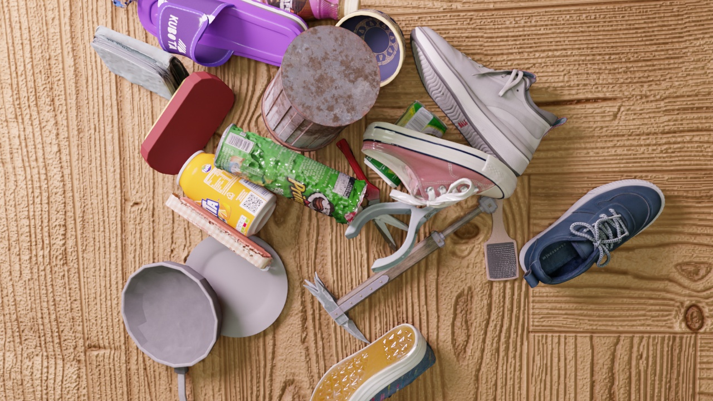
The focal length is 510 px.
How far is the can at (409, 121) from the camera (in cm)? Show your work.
Edges: (432, 113), (378, 174)
Real size across the view ≈ 12.4 cm
Size in pixels = √((432 − 378)² + (174 − 113)²) = 81 px
Distance = focal length × real size / size in pixels = 510 × 12.4 / 81 = 78.1 cm
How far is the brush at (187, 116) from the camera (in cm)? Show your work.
Edges: (218, 77), (156, 170)
Real size across the view ≈ 17.4 cm
Size in pixels = √((218 − 156)² + (170 − 77)²) = 112 px
Distance = focal length × real size / size in pixels = 510 × 17.4 / 112 = 79.2 cm
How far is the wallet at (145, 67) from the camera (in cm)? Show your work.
Edges: (92, 40), (181, 82)
Real size across the view ≈ 15.2 cm
Size in pixels = √((181 − 92)² + (82 − 40)²) = 98 px
Distance = focal length × real size / size in pixels = 510 × 15.2 / 98 = 79.1 cm
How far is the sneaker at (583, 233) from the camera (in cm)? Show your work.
Edges: (529, 285), (652, 183)
Real size across the view ≈ 23.2 cm
Size in pixels = √((652 − 529)² + (285 − 183)²) = 160 px
Distance = focal length × real size / size in pixels = 510 × 23.2 / 160 = 74.0 cm
